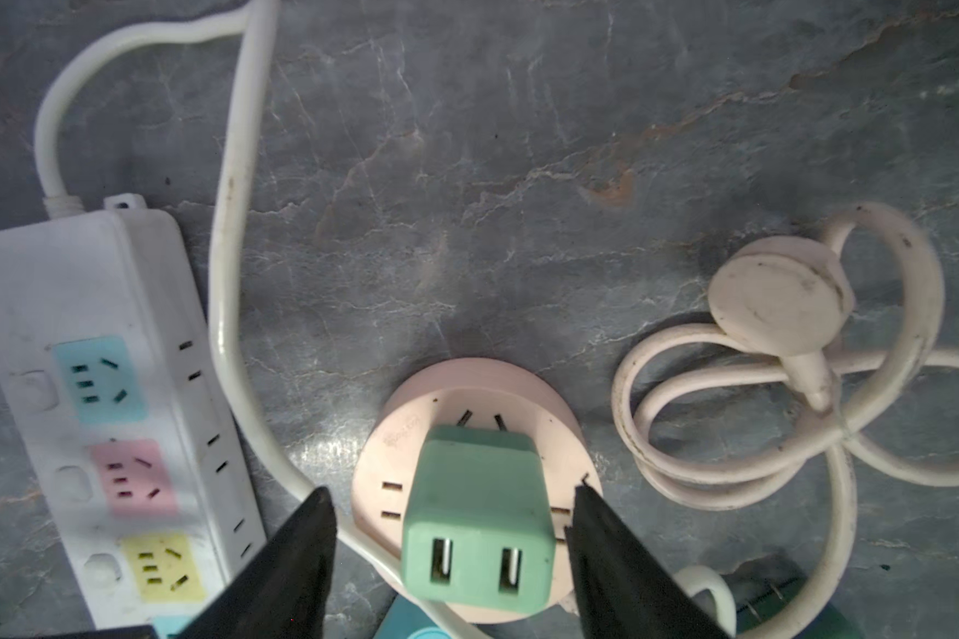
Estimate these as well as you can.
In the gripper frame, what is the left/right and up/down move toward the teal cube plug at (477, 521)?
Right: 0.7 cm / down: 0.2 cm
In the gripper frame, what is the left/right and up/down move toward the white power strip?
Left: 14.5 cm / up: 2.8 cm
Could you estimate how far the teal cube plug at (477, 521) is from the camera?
9.6 cm
